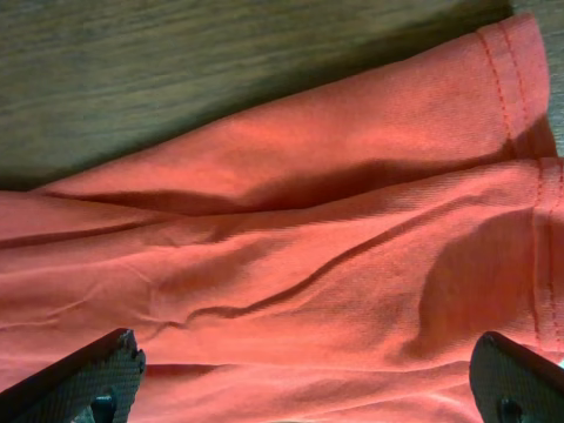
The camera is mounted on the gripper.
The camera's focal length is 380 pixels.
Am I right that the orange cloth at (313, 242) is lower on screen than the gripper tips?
no
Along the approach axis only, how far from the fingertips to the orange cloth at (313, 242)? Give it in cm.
5.6
